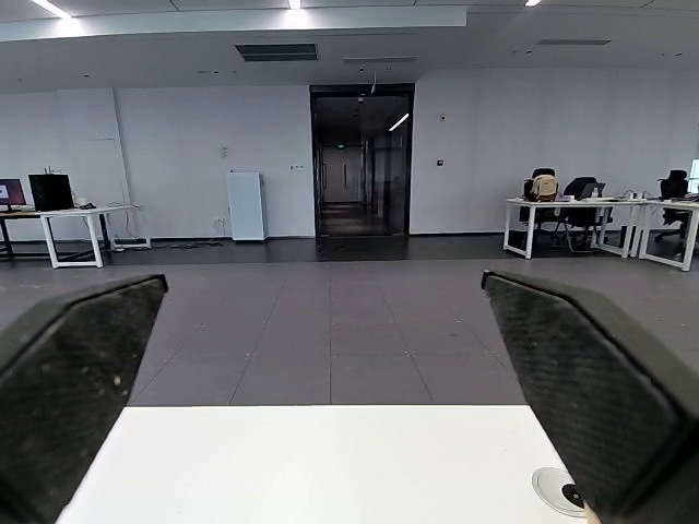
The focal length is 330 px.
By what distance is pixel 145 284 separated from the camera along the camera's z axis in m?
0.087

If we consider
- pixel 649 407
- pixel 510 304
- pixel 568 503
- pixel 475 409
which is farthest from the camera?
pixel 475 409

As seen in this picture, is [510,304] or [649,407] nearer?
[649,407]

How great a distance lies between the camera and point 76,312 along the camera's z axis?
0.209ft

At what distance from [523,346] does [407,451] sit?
0.394 meters

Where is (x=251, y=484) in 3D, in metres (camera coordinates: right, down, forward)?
(-0.103, 0.236, 0.370)

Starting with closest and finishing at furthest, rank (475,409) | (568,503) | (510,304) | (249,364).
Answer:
(510,304) → (568,503) → (475,409) → (249,364)

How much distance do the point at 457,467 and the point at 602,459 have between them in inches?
15.63

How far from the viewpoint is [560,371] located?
0.065m

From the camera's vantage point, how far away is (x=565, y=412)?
0.064 m

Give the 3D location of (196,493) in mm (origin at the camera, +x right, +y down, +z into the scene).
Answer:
(-160, 240, 360)

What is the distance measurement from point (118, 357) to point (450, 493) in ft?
1.286

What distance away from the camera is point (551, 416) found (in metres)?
0.069

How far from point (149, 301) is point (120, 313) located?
12 mm

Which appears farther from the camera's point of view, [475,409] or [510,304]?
[475,409]

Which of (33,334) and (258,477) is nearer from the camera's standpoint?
(33,334)

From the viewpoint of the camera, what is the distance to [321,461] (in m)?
0.399

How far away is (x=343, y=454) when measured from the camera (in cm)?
40.8

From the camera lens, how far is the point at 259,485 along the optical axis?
1.214 feet

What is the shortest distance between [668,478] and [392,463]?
1.320 feet

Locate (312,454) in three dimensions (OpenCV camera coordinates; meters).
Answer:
(-0.038, 0.225, 0.409)

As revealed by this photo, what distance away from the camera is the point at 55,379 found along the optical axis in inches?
2.25

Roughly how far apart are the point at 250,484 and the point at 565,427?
397 millimetres
